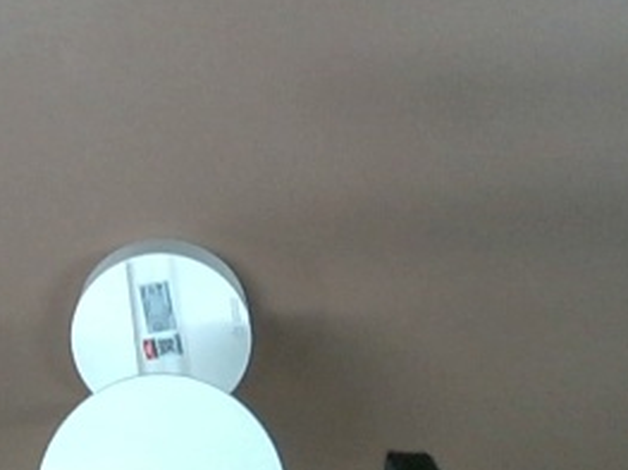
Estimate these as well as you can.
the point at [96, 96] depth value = 591 millimetres
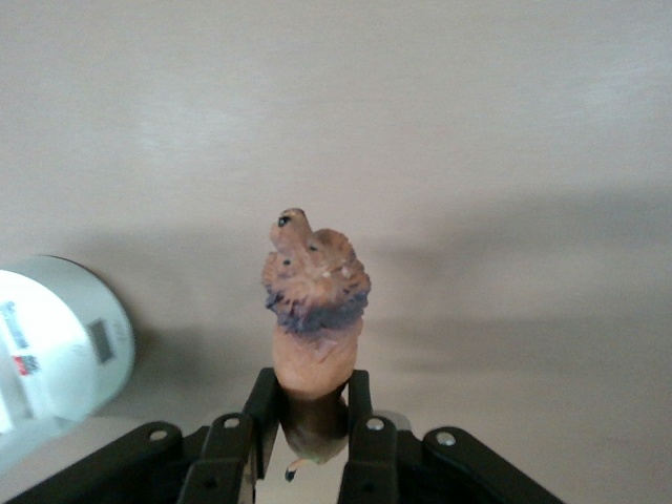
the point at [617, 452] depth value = 253 millimetres
